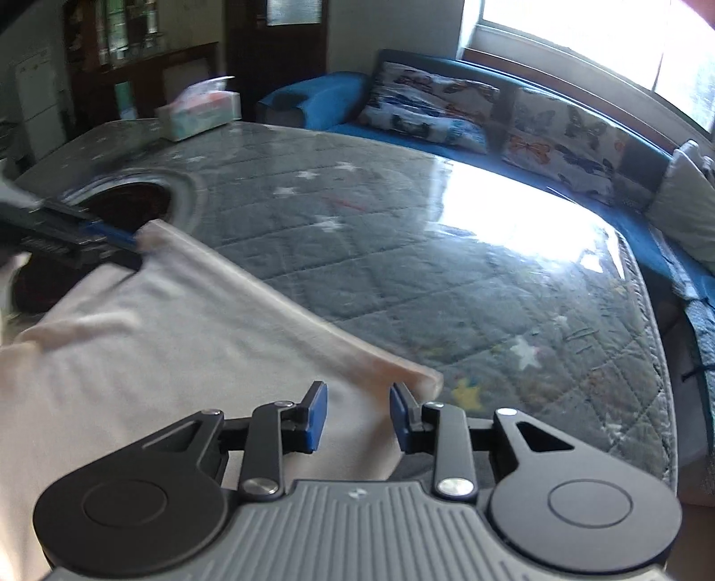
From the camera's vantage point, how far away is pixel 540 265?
0.881ft

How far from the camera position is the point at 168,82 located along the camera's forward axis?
1981 mm

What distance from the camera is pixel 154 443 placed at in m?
0.06

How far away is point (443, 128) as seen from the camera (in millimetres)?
1265

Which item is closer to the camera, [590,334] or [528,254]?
[590,334]

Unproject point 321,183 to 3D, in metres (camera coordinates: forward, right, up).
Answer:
(0.329, -0.039, 0.132)

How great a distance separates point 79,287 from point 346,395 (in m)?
0.24

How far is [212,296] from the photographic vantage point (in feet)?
0.71

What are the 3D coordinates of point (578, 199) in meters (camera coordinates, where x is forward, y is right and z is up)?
(1.144, 0.955, 0.478)

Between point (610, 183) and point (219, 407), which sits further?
point (610, 183)

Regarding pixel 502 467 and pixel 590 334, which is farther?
pixel 590 334

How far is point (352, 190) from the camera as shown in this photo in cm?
32.3

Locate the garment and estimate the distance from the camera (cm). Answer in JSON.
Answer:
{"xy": [179, 357], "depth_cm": 18.0}

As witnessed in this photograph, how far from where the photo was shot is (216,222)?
276 mm

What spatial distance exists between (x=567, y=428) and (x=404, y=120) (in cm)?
144.6

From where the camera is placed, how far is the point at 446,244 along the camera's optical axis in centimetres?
27.3

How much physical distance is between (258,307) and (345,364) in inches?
2.84

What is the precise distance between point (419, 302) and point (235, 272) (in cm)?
13.6
